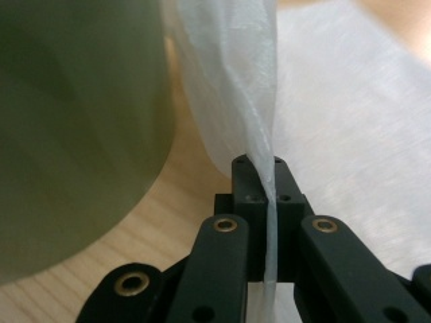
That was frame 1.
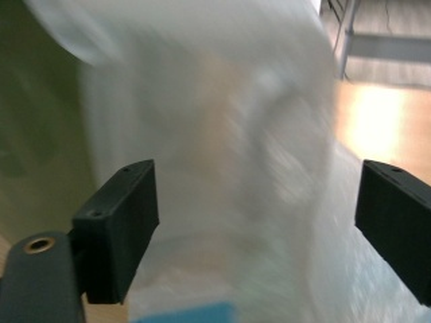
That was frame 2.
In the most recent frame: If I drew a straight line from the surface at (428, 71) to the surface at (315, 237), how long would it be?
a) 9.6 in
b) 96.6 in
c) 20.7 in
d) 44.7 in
b
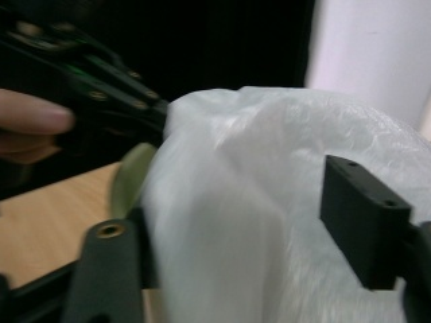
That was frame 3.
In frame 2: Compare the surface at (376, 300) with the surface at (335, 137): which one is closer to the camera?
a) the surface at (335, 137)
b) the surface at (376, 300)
b
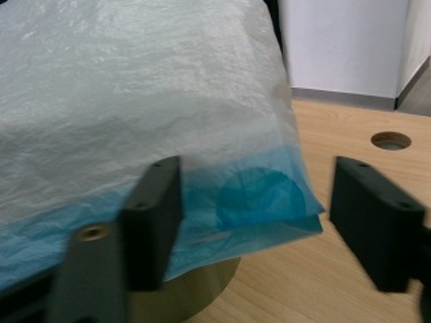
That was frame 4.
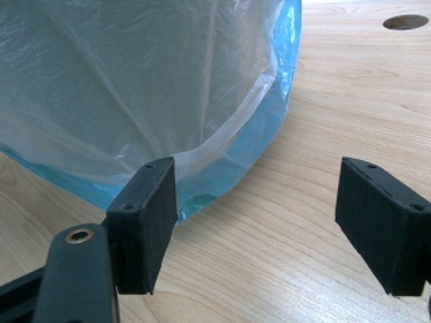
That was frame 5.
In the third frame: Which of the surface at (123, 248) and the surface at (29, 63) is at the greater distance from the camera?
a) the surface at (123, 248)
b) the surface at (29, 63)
b
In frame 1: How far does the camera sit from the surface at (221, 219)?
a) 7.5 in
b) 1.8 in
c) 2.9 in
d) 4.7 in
c
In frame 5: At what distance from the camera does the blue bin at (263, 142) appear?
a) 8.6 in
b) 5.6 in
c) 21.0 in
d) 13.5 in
a
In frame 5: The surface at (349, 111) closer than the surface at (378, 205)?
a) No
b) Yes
a
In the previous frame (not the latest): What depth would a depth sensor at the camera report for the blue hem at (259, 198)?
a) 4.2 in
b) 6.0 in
a
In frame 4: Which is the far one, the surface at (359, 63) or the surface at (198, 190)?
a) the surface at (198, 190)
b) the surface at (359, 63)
b
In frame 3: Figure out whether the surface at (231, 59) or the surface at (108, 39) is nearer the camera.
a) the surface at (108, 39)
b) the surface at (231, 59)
a
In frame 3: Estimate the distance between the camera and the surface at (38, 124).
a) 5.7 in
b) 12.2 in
a
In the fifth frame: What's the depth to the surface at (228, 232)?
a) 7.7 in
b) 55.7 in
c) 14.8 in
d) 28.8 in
a
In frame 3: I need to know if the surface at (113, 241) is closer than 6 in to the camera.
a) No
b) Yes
b
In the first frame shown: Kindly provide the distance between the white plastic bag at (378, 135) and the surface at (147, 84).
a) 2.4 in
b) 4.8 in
b
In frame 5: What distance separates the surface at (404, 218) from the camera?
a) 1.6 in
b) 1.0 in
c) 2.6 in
c
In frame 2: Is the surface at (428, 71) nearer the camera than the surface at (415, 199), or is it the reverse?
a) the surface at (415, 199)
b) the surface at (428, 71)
a
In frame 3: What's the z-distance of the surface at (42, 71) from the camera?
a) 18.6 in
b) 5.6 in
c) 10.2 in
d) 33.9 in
b
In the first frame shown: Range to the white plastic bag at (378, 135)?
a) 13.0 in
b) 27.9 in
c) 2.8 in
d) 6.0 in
d
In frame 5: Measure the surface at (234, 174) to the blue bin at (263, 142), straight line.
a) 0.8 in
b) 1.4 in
b
